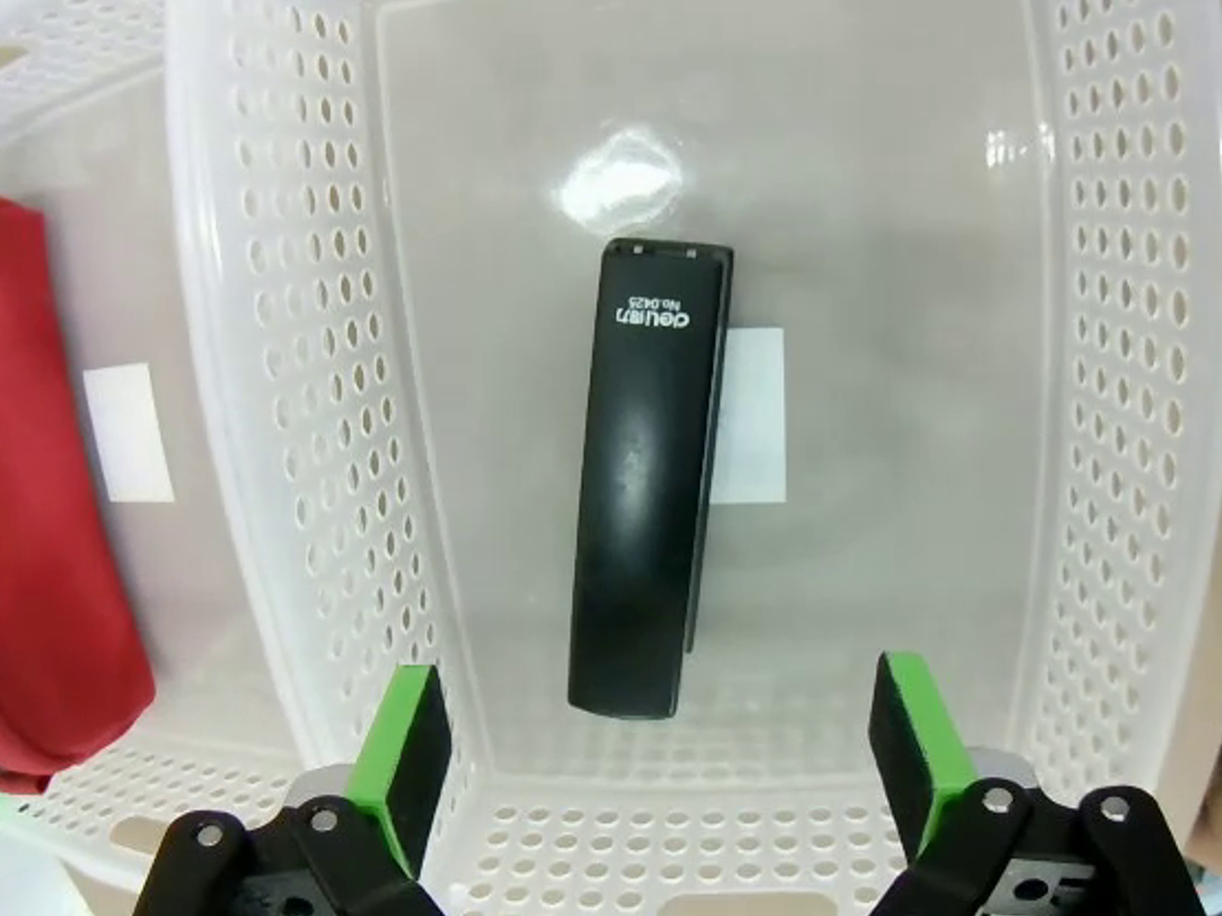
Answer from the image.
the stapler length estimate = 11.5 centimeters
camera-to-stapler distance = 18.2 centimeters
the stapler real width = 2.9 centimeters
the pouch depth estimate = 21.3 centimeters
